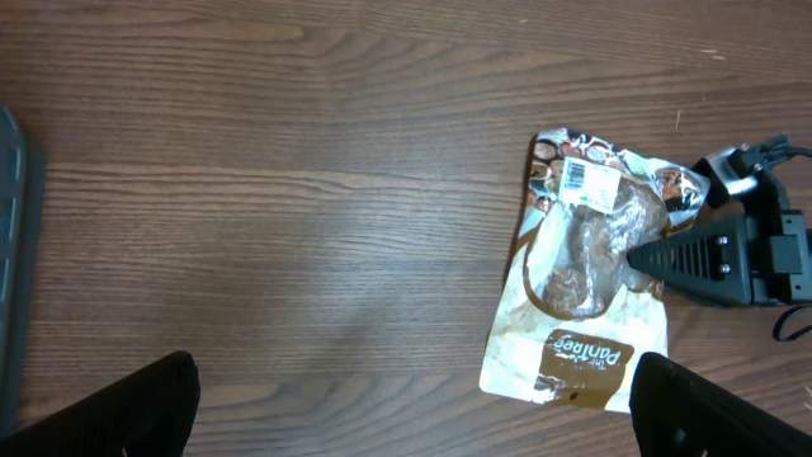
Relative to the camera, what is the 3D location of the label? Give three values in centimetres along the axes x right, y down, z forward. (15.7, -3.7, 35.4)
